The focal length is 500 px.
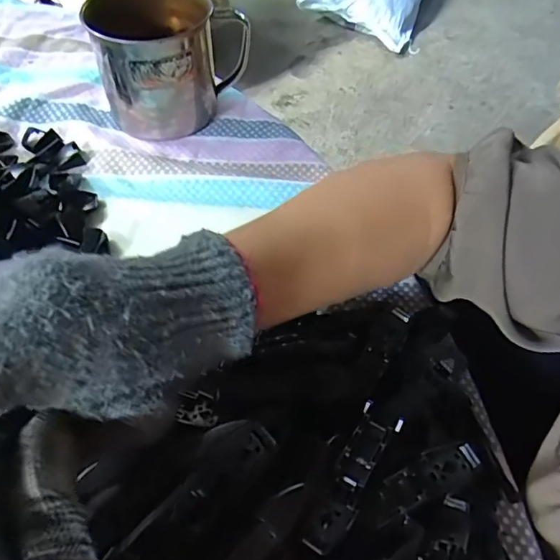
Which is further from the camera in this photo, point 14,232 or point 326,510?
point 14,232

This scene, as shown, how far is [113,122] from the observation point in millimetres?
410

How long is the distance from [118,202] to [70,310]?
0.225 m

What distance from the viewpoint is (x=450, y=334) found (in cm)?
30.6

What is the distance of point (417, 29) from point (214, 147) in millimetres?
1969

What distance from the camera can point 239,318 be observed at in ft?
0.641

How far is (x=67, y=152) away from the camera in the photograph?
1.249ft

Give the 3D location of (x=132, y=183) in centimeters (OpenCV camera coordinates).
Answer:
(-11.1, -7.2, 36.9)

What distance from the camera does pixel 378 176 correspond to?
10.64 inches

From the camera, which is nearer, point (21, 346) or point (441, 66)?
point (21, 346)

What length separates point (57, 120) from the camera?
0.406 metres

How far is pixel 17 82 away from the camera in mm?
437

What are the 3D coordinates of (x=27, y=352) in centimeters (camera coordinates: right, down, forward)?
(-7.0, 2.0, 13.8)

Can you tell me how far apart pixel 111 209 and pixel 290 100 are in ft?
5.083

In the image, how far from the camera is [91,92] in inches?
16.83

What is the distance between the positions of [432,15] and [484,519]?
228.1 cm

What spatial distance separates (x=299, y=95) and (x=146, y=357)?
1.785 meters

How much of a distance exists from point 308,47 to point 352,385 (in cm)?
212.3

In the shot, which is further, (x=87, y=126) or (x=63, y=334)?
(x=87, y=126)

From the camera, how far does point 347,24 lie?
1.981m

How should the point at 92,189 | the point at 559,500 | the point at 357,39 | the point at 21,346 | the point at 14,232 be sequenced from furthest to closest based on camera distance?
the point at 357,39 → the point at 92,189 → the point at 14,232 → the point at 559,500 → the point at 21,346

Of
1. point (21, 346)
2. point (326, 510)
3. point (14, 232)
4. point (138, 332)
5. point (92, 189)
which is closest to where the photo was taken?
point (21, 346)

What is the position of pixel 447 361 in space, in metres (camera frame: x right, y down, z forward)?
(0.086, 0.042, 0.261)
